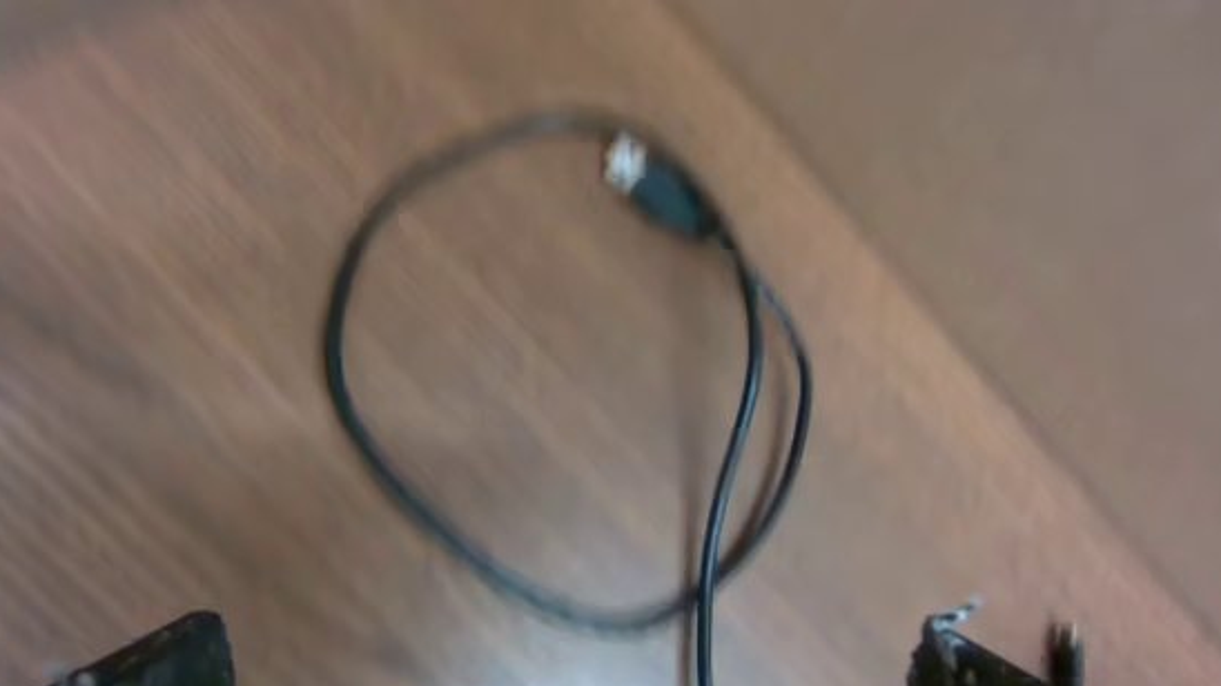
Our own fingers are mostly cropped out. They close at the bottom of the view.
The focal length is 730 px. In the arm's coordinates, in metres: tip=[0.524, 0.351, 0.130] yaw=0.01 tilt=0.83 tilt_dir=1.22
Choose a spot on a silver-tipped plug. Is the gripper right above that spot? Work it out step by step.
Silver-tipped plug: pixel (627, 163)
Spot straight below the gripper: (411, 639)
Error right in the picture ≈ 0.070 m
Error up in the picture ≈ 0.179 m
Picture right, in the arm's axes = (cos(yaw), sin(yaw)) = (cos(0.01), sin(0.01)) = (1.000, 0.010)
Picture up, in the arm's axes = (-sin(yaw), cos(yaw)) = (-0.010, 1.000)
Move = error right × picture right + error up × picture up = 0.070 × (1.000, 0.010) + 0.179 × (-0.010, 1.000) = (0.068, 0.180) m
Target = tip + move = (0.524, 0.351) + (0.068, 0.180) = (0.592, 0.531) m
Length of the move = √(0.068² + 0.180²) = 0.192 m
Lined up (within 0.02 m)? 0.192 ≥ 0.02, so no
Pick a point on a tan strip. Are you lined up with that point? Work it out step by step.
Tan strip: pixel (925, 326)
Spot straight below the gripper: (411, 639)
Error right in the picture ≈ 0.217 m
Error up in the picture ≈ 0.134 m
Picture right, in the arm's axes = (cos(yaw), sin(yaw)) = (cos(0.01), sin(0.01)) = (1.000, 0.010)
Picture up, in the arm's axes = (-sin(yaw), cos(yaw)) = (-0.010, 1.000)
Move = error right × picture right + error up × picture up = 0.217 × (1.000, 0.010) + 0.134 × (-0.010, 1.000) = (0.216, 0.136) m
Target = tip + move = (0.524, 0.351) + (0.216, 0.136) = (0.740, 0.487) m
Length of the move = √(0.216² + 0.136²) = 0.255 m
Lined up (within 0.02 m)? 0.255 ≥ 0.02, so no
